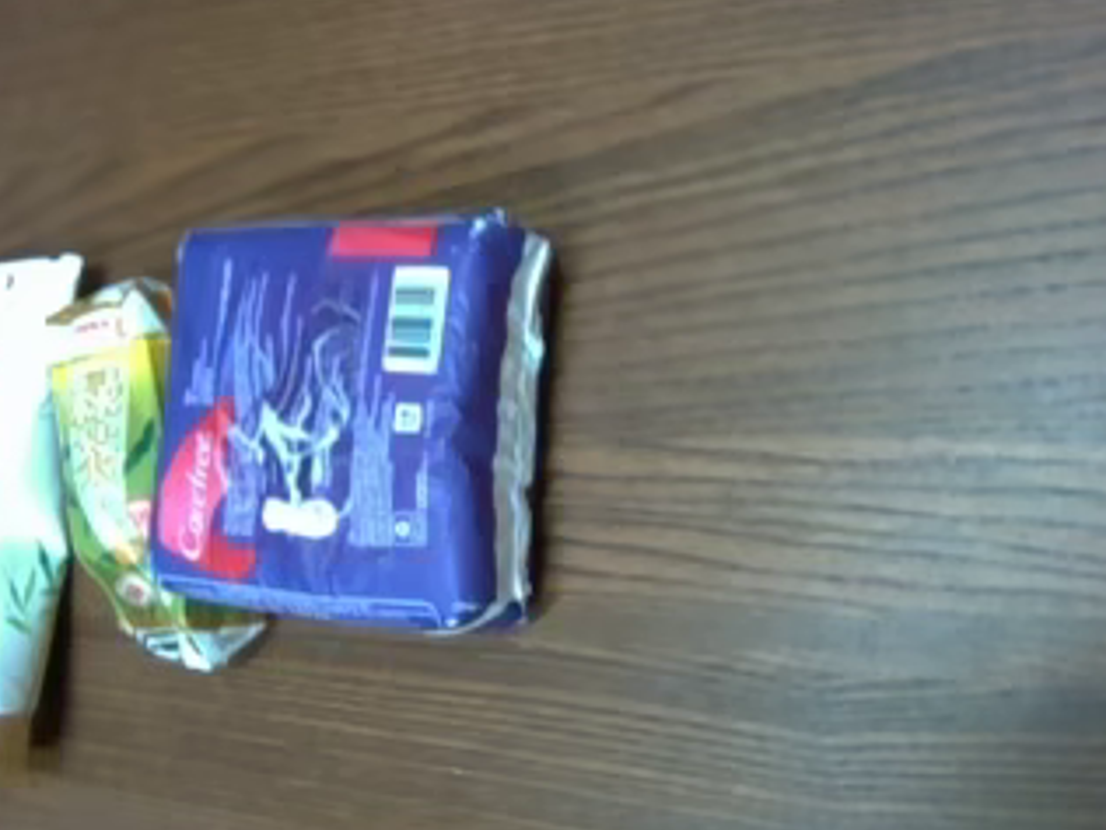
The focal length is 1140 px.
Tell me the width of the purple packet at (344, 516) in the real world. roughly 0.124 m
